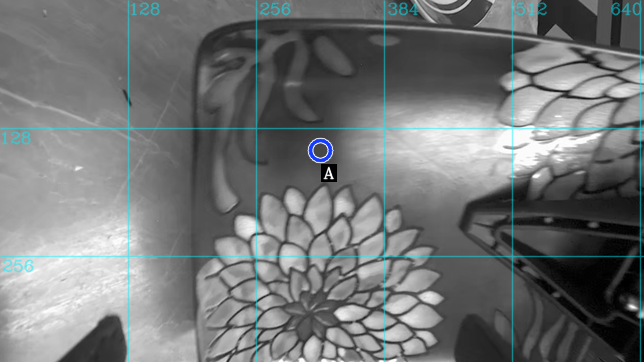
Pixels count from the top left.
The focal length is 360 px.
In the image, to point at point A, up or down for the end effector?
Go up.
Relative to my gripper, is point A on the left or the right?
Right.
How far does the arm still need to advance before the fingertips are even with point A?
73mm or so.
